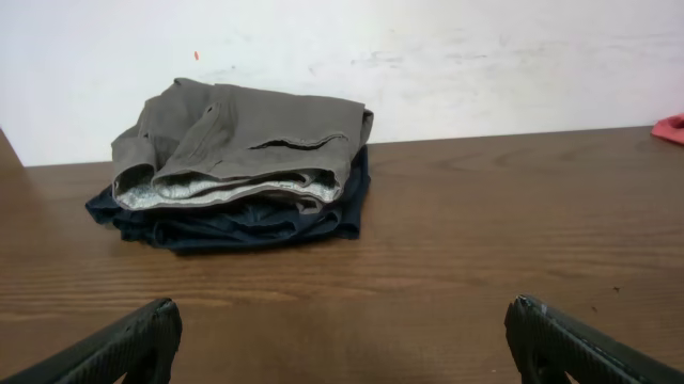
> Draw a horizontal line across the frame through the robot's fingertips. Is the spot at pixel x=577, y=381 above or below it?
Below.
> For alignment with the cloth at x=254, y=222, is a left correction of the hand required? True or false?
True.
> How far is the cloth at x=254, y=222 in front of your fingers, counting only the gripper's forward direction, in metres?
Roughly 0.226 m.
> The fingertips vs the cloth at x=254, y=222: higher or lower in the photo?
Lower.
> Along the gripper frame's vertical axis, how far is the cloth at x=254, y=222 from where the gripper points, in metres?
0.107 m down.
